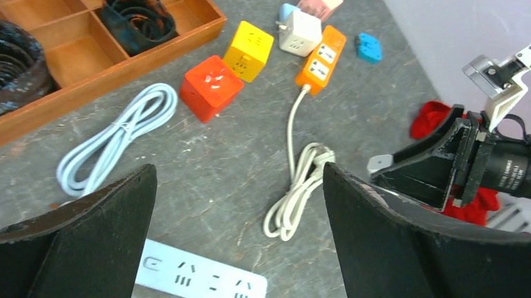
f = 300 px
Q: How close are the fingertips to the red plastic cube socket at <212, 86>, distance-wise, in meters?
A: 0.26 meters
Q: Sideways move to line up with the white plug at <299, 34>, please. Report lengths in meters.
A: 0.10 meters right
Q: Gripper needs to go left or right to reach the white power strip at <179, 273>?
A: Left
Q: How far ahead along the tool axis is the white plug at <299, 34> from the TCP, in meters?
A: 0.38 meters
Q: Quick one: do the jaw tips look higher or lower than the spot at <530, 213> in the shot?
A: Higher
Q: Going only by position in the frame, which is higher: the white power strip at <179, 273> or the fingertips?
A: The fingertips
